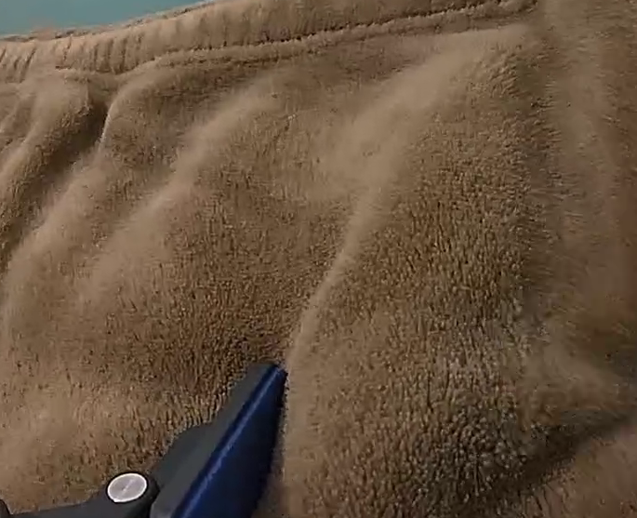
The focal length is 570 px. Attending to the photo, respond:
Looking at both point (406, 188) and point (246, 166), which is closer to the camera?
point (406, 188)

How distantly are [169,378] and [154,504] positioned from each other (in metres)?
0.046

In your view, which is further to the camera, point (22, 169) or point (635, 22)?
point (22, 169)

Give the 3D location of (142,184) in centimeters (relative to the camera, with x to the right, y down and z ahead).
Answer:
(-5.1, -2.0, 15.8)

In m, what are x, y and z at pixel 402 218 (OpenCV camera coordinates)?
(0.016, -0.008, 0.112)

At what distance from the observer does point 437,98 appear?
126 millimetres

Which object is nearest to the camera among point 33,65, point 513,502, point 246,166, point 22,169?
point 513,502

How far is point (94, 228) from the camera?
6.03 inches

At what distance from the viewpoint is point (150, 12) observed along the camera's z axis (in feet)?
0.931

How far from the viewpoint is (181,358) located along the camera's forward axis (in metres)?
0.124

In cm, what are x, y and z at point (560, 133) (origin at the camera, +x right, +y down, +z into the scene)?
(5.1, -2.7, 11.1)

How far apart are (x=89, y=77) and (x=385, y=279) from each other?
152 millimetres

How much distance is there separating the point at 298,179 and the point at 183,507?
0.083m

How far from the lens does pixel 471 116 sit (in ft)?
0.386

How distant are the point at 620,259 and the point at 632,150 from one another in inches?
0.94

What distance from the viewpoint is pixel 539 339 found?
95 mm

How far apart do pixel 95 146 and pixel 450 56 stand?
0.117 m

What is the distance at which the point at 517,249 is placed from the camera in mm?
102

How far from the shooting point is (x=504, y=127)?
11.4 cm

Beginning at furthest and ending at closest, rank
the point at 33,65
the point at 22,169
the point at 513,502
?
the point at 33,65 → the point at 22,169 → the point at 513,502

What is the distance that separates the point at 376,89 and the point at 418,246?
5.8cm

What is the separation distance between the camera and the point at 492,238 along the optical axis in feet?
0.339
